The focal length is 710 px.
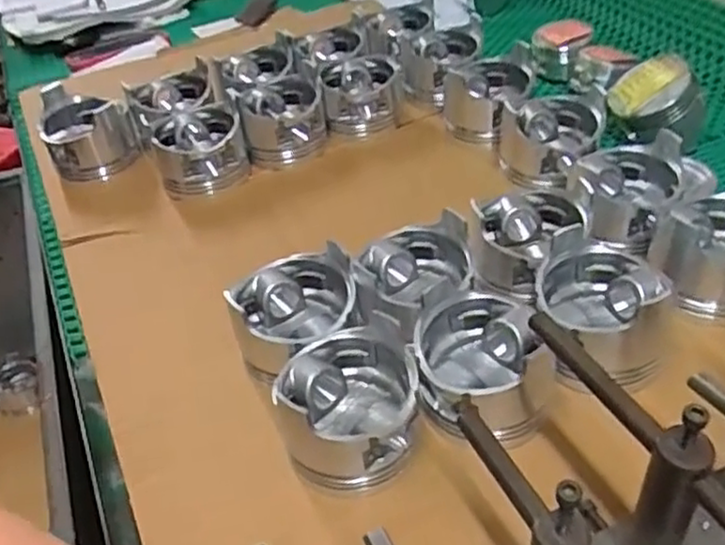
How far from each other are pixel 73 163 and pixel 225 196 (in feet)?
0.576

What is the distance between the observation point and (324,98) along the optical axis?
0.760 m

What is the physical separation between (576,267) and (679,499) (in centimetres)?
23.0

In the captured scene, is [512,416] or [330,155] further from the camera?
[330,155]

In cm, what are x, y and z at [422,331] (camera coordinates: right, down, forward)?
(4.0, 3.9, 47.6)

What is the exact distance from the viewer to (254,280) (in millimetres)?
533

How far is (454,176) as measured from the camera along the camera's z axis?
726mm

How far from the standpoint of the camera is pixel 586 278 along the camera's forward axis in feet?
1.723

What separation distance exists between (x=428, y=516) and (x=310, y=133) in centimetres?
44.0

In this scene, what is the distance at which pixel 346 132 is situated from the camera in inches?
30.54

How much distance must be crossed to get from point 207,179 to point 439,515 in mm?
413

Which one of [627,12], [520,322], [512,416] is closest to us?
[512,416]

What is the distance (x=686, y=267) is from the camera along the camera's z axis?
1.658 feet

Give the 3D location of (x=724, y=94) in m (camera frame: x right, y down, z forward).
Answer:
(0.483, -0.238, 0.948)

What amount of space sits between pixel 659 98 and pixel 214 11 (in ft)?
2.959

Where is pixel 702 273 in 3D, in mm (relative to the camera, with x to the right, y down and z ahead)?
(243, 1, 507)

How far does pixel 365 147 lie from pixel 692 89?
37.8 cm

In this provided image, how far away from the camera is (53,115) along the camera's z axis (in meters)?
0.750

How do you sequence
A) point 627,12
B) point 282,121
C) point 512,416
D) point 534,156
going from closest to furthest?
1. point 512,416
2. point 534,156
3. point 282,121
4. point 627,12

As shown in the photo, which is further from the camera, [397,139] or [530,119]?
[397,139]

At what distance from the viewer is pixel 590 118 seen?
66.3 centimetres

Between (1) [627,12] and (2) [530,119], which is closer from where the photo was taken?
(2) [530,119]

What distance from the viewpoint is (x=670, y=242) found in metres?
0.525
